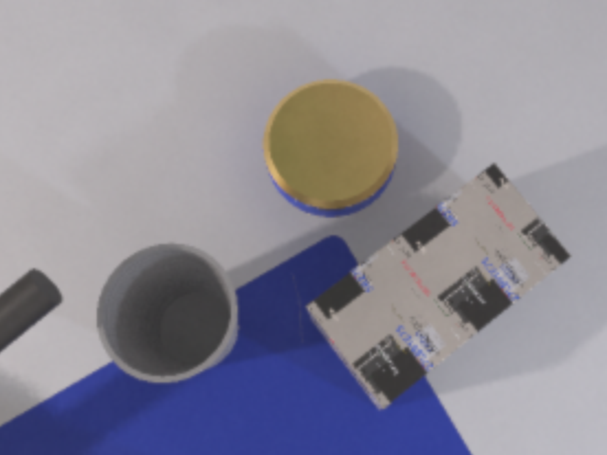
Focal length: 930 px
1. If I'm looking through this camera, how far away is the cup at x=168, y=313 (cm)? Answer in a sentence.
It's about 60.0 cm away.
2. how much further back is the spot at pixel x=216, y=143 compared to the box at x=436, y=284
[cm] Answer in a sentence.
It's 10.2 cm deeper.
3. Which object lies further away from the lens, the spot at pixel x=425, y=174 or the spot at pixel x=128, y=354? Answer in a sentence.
It would be the spot at pixel x=425, y=174.
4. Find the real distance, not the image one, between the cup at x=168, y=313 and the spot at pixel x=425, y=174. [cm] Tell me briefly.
roughly 18.5 cm
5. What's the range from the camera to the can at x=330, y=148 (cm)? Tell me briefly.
58.3 cm, roughly.
